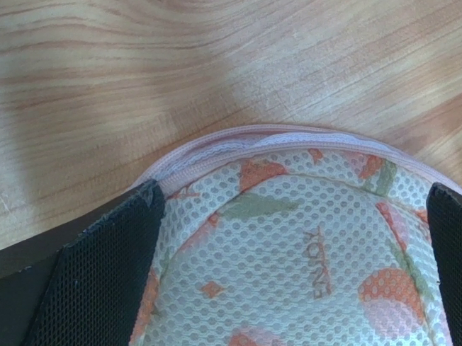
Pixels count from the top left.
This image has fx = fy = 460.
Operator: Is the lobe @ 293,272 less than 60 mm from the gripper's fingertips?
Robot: yes
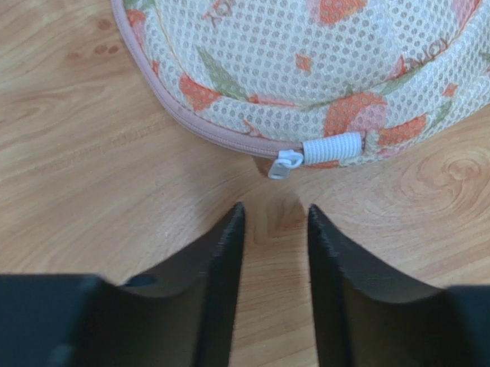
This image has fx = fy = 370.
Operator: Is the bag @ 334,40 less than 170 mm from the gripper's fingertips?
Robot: yes
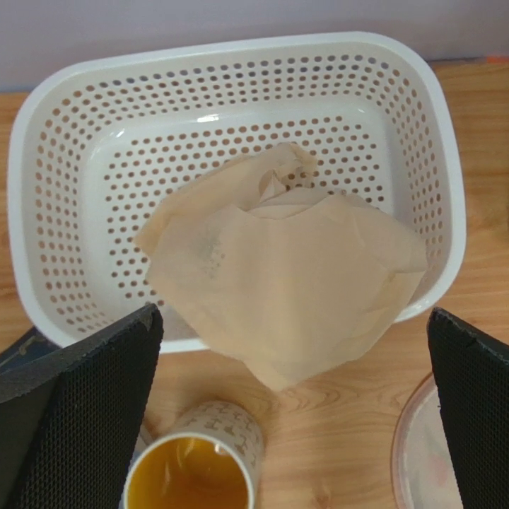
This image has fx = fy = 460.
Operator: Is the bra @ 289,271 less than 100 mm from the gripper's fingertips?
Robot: no
